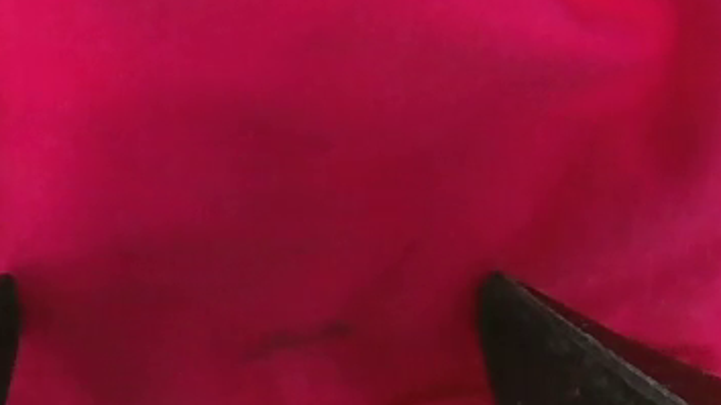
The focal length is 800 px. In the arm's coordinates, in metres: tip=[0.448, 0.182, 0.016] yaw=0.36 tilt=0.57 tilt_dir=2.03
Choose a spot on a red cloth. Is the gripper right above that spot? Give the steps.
Red cloth: pixel (249, 129)
Where the gripper would land: (247, 298)
Gap right in the picture ≈ 0.001 m
Gap up in the picture ≈ 0.034 m
Picture right, in the arm's axes = (cos(yaw), sin(yaw)) = (cos(0.36), sin(0.36)) = (0.936, 0.352)
Picture up, in the arm's axes = (-sin(yaw), cos(yaw)) = (-0.352, 0.936)
Move = gap right * picture right + gap up * picture up = 0.001 * (0.936, 0.352) + 0.034 * (-0.352, 0.936) = (-0.011, 0.032) m
Target = tip + move = (0.448, 0.182) + (-0.011, 0.032) = (0.437, 0.214) m
Length of the move = sqrt((-0.011)^2 + 0.032^2) = 0.034 m
Lined up (within 0.02 m)? 0.034 >= 0.02, so no
